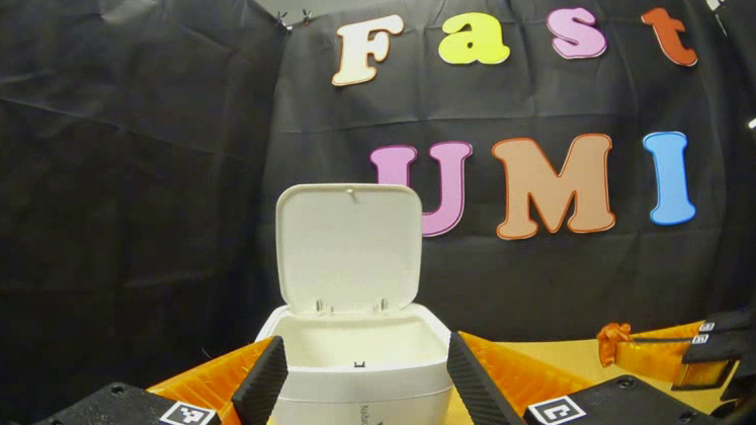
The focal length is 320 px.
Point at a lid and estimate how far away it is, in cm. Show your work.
Location: (346, 223)
Opposite edges: (276, 249), (420, 249)
Span in pixels = 420 - 276 = 144 px
Physical span ~ 19.6 cm
Distance = focal length * physical span / span in pixels = 320 * 19.6 / 144 = 43.6 cm
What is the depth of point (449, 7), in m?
0.939
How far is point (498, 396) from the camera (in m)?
0.076
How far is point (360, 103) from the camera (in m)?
1.048
